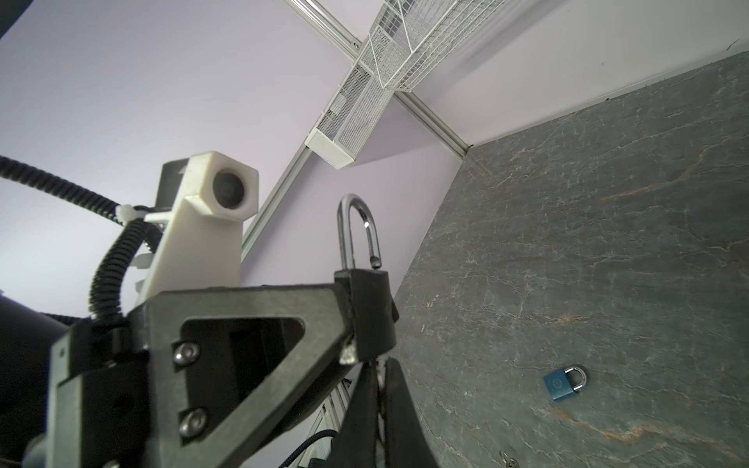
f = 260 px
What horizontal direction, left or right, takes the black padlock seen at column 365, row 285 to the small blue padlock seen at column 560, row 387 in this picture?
Right
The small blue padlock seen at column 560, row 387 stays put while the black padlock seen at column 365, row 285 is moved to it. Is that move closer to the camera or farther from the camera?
Farther
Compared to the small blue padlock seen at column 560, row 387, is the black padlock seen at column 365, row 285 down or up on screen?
Up
